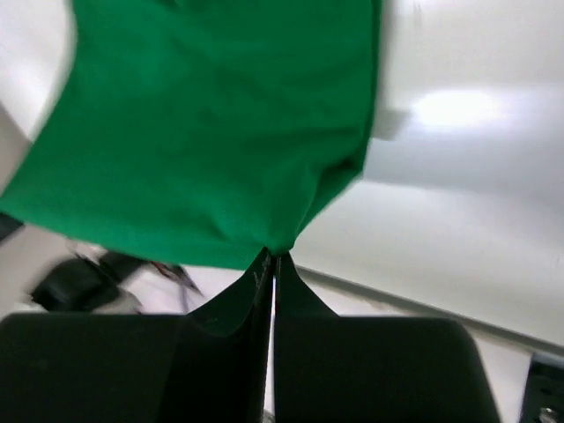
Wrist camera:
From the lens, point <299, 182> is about 17.8 cm away.
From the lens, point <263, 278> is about 10.7 cm away.
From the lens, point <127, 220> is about 20.6 cm away.
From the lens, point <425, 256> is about 23.4 cm away.
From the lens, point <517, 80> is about 14.6 cm away.
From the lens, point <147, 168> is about 21.9 cm away.
